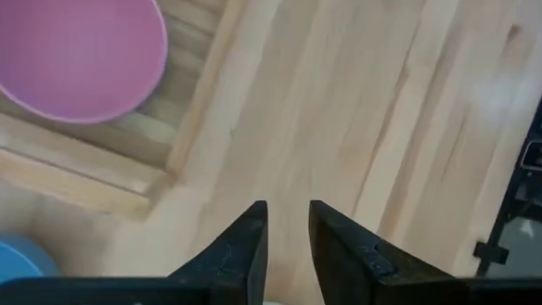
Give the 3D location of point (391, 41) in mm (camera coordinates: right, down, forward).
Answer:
(164, -153, 417)

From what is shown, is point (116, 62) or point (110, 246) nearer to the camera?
point (116, 62)

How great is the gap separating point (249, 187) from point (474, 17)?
16.03 inches

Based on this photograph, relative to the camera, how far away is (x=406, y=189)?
43.4 centimetres

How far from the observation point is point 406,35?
42.1 centimetres

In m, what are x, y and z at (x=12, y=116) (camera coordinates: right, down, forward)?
(-0.283, -0.040, 0.319)

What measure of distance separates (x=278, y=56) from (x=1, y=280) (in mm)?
406

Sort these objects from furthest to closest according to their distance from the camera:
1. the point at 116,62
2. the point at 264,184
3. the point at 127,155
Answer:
1. the point at 264,184
2. the point at 127,155
3. the point at 116,62

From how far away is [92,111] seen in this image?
270mm

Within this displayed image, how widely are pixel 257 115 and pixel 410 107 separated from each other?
220mm

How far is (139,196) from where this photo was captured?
201mm

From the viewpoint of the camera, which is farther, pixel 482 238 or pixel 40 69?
pixel 482 238

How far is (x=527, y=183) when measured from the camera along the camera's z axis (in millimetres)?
452

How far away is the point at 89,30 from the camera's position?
29.2 centimetres

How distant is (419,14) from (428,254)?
13.64 inches

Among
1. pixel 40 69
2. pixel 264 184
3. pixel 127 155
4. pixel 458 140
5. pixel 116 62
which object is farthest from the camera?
pixel 458 140

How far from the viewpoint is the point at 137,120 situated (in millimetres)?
350

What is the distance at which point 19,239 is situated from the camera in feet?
0.965

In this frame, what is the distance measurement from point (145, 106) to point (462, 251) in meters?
0.499

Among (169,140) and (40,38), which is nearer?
(40,38)

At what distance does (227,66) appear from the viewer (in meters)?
0.372

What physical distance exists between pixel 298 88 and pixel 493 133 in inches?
12.36

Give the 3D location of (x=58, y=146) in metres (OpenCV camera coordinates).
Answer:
(-0.233, -0.006, 0.320)
